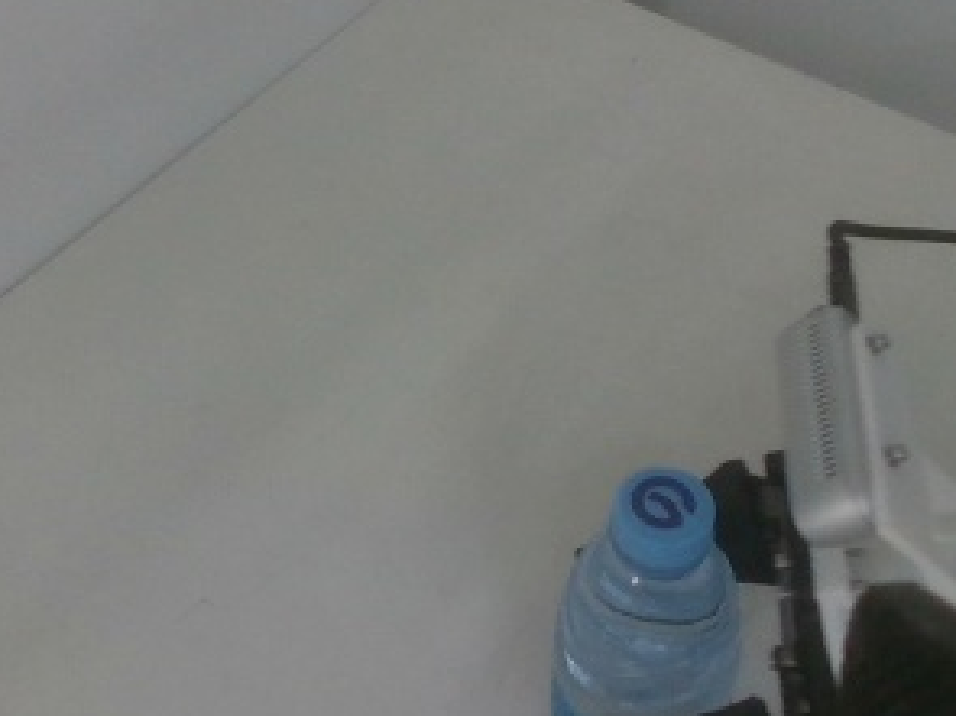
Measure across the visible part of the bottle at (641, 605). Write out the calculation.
Actual span ≈ 5.9 cm
Edge pixels: (562, 605), (737, 605)
Span in the image = 737 - 562 = 175 px
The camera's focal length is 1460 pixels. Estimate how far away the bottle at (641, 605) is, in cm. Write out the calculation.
Distance from the camera = focal length * actual span / span in the image = 1460 * 5.9 / 175 = 49.2 cm
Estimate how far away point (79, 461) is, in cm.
69.7
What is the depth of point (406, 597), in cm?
63.3
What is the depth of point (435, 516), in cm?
65.8
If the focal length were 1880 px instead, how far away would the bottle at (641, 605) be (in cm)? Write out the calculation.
Distance from the camera = focal length * actual span / span in the image = 1880 * 5.9 / 175 = 63.4 cm
